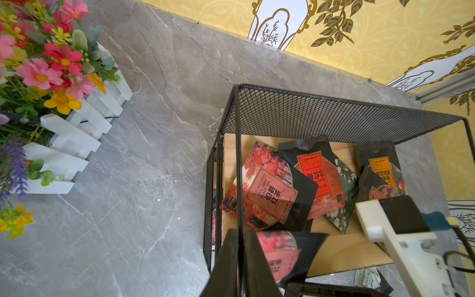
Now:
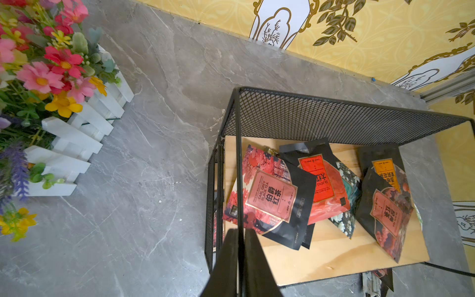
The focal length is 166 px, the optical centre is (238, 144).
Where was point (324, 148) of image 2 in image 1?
[323, 145]
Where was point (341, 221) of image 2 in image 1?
[337, 217]
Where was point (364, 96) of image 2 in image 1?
[361, 97]
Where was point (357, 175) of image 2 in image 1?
[354, 172]
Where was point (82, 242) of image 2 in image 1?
[80, 241]
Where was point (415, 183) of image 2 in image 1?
[410, 182]
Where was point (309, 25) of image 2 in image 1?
[307, 26]
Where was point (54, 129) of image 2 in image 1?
[53, 126]
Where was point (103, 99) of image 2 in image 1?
[102, 97]
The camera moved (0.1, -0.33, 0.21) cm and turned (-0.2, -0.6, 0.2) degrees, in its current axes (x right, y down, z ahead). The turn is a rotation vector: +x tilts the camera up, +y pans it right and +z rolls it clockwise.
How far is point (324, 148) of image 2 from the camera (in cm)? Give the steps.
In image 1: (323, 145)
Lens distortion: small
Corrected for the turn = (323, 145) rotated by (0.2, 0.6, -0.2) degrees = (325, 144)
Parallax in y = 144 - 148 = -4 px, too small to triangulate
Depth ~ 21.4 cm
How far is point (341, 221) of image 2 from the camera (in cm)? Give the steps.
In image 1: (337, 217)
Lens distortion: small
Corrected for the turn = (337, 217) rotated by (0.2, 0.6, -0.2) degrees = (339, 216)
Parallax in y = 216 - 221 = -5 px, too small to triangulate
Depth ~ 19.6 cm
